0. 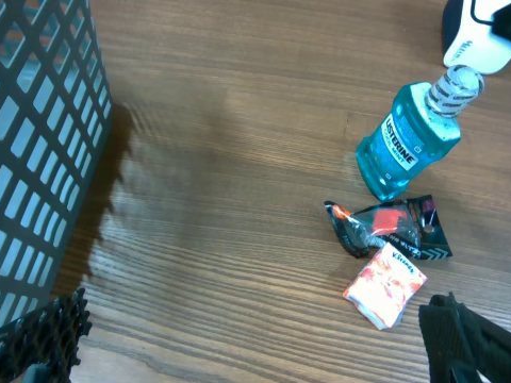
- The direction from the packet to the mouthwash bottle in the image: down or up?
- up
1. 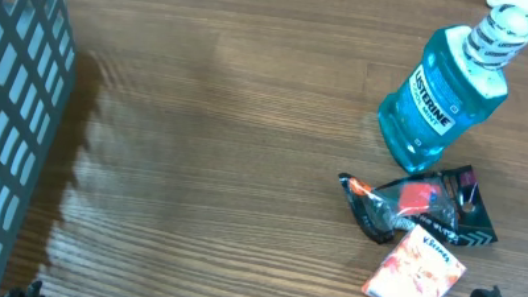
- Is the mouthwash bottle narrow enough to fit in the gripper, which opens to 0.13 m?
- yep
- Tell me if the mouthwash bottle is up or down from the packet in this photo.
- up
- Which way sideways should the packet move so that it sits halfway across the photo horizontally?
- left
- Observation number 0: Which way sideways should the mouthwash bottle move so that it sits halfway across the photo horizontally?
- left
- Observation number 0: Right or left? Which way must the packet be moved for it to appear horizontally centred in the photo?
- left
